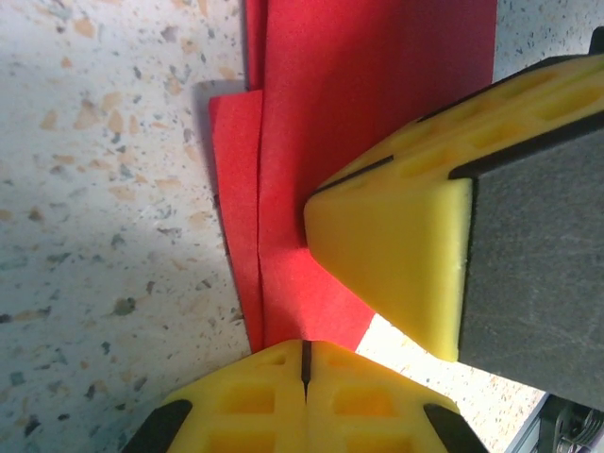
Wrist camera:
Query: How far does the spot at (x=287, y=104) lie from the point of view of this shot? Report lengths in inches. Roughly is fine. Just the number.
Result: 3
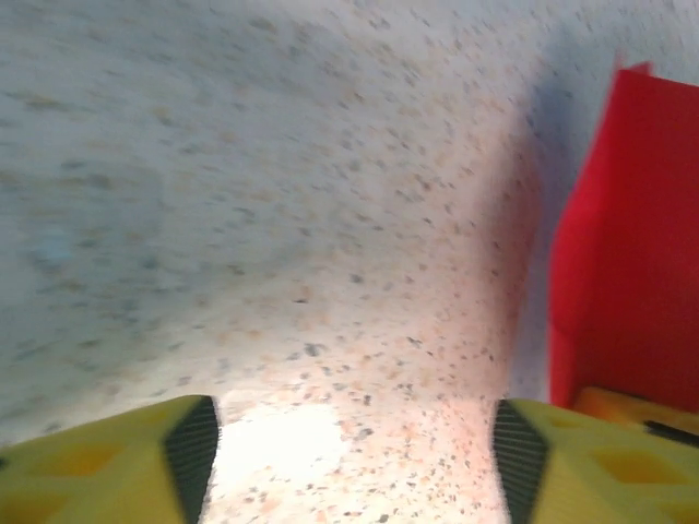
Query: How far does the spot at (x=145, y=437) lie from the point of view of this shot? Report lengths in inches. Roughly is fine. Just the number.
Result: 3
